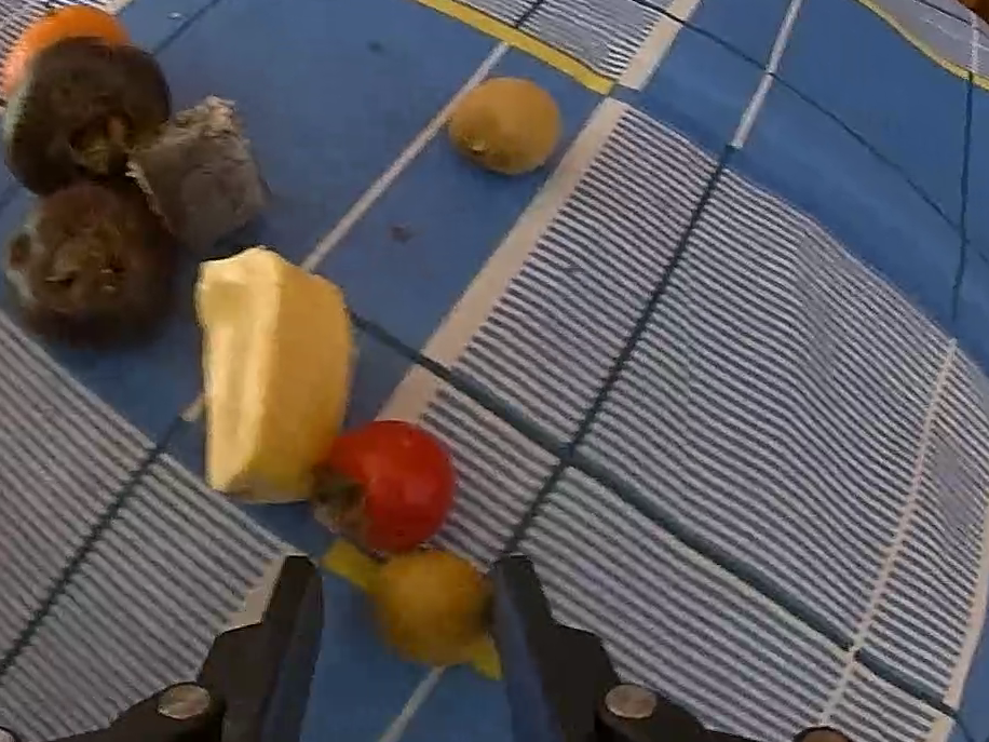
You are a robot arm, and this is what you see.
Of the two objects the small yellow fruit @ (x=505, y=123) and the dark fruit @ (x=92, y=99), which is shorter lengthwise in real life? small yellow fruit
Looking at the gripper camera image, is the red fruit @ (x=385, y=480) narrower than 0.04 meters? Yes
The blue checked cloth @ (x=836, y=381): which way does the red fruit @ (x=385, y=480) have to move to get there, right or left? right
Left or right: in which direction does the dark fruit @ (x=92, y=99) need to move to be horizontally centred, with the camera kept still? right
